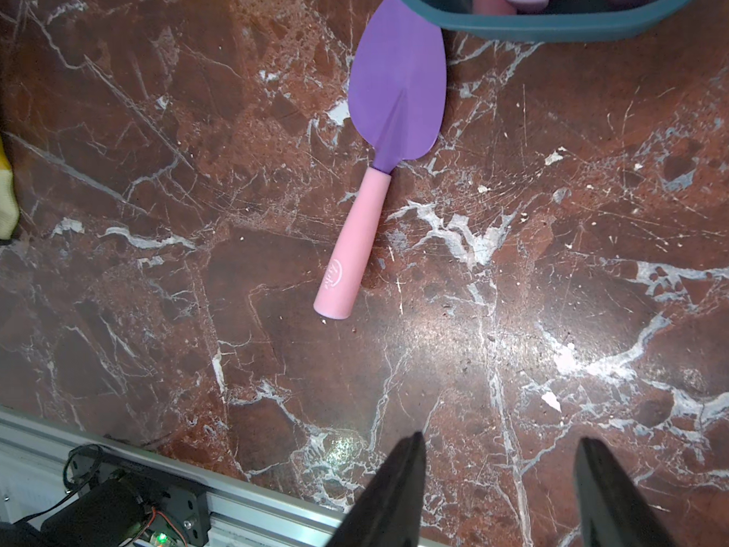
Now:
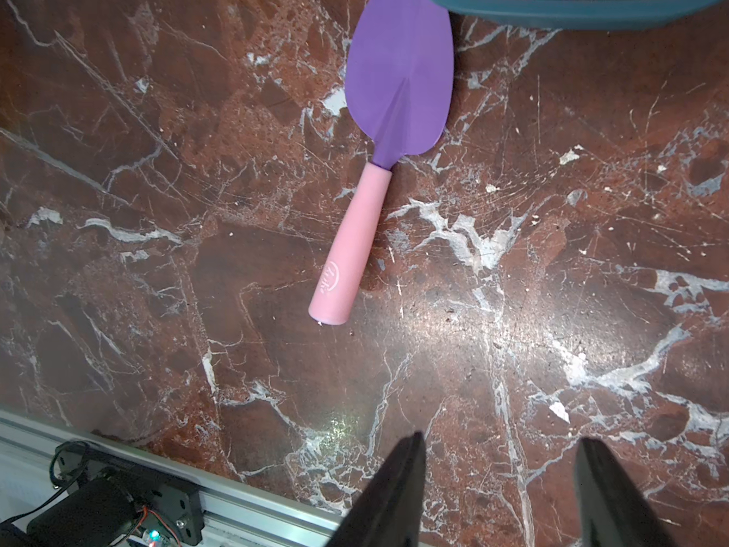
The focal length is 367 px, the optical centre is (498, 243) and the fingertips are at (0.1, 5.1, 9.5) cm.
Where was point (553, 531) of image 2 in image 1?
[548, 521]
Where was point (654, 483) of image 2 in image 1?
[644, 470]
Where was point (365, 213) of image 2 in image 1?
[366, 214]
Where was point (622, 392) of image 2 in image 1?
[609, 380]
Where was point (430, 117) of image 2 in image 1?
[425, 123]
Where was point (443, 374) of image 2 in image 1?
[440, 367]
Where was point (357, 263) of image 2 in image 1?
[359, 261]
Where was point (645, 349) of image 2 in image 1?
[630, 338]
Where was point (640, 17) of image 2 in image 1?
[609, 27]
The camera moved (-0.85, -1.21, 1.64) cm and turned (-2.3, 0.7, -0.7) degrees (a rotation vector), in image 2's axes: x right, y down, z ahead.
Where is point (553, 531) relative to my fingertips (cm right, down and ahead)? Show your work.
In image 1: (548, 521)
Lens distortion: small
Corrected for the turn = (548, 521) rotated by (2.3, -0.7, 0.7) degrees = (539, 499)
Shift in y = 499 - 531 = -32 px
Pixels from centre = 499 - 243 = 256 px
Depth = (focal length * move down - pixels from centre * move ahead) / shift = (367 * (-1.21) - 256 * 1.64) / (-32) = (-444.07 - 419.84) / (-32) = -863.91 / (-32) = 27.0 cm
Right of the camera ≈ 4.1 cm
Down from the camera ≈ 19.8 cm
From the fingertips = (right, down, depth) - fingertips = (4.1, 19.8, 27.0) - (0.1, 5.1, 9.5) = (4.0, 14.7, 17.5) cm
Between the fingers? no
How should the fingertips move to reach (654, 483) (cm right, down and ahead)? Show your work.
In image 1: (644, 470)
Lens distortion: small
Corrected for the turn = (644, 470) rotated by (2.3, -0.7, 0.7) degrees = (633, 451)
Shift in y = 451 - 483 = -32 px
Pixels from centre = 451 - 243 = 208 px
Depth = (focal length * move down - pixels from centre * move ahead) / shift = (367 * (-1.21) - 208 * 1.64) / (-32) = (-444.07 - 341.12) / (-32) = -785.19 / (-32) = 24.5 cm
Right of the camera ≈ 10.5 cm
Down from the camera ≈ 15.0 cm
From the fingertips = (right, down, depth) - fingertips = (10.5, 15.0, 24.5) - (0.1, 5.1, 9.5) = (10.4, 9.9, 15.0) cm
Between the fingers? no
